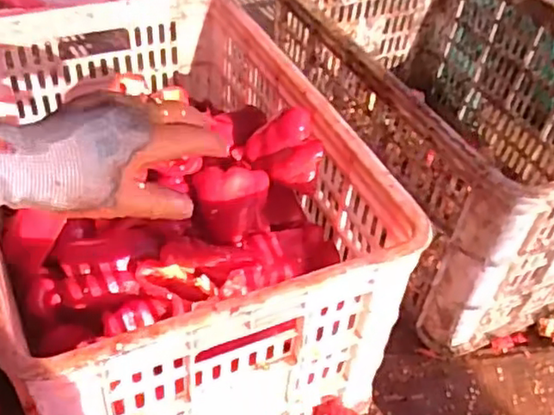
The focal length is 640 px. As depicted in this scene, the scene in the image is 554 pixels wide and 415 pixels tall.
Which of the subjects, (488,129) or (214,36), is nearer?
(214,36)

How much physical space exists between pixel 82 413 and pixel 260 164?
31.4cm

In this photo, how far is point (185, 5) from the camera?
2.689ft

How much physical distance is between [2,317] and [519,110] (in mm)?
822

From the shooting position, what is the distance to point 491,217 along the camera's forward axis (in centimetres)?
64.6

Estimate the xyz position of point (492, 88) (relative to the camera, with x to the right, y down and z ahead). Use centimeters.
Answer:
(35.4, -19.5, 103.3)

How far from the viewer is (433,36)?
108.2 cm

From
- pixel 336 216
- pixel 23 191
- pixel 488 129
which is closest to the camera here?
pixel 23 191

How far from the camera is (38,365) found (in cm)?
42.4

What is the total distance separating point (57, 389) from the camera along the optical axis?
44.8cm

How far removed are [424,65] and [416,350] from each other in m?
0.542

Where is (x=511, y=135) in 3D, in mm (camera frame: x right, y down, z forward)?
(378, -117, 1018)

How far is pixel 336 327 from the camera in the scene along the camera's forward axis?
58.1 cm

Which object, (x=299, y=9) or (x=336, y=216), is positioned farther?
(x=299, y=9)

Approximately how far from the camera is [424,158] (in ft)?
2.315

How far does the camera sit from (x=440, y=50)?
109.2 centimetres

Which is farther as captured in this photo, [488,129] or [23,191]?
[488,129]

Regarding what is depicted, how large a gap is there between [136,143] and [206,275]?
23.5 cm

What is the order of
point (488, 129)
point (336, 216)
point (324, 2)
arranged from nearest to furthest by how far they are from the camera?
point (336, 216), point (324, 2), point (488, 129)

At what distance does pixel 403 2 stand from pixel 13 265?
2.390 feet

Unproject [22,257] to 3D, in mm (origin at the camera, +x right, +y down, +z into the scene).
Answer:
(-249, 48, 627)

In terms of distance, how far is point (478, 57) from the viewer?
1.049 m

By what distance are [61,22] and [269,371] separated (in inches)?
19.07
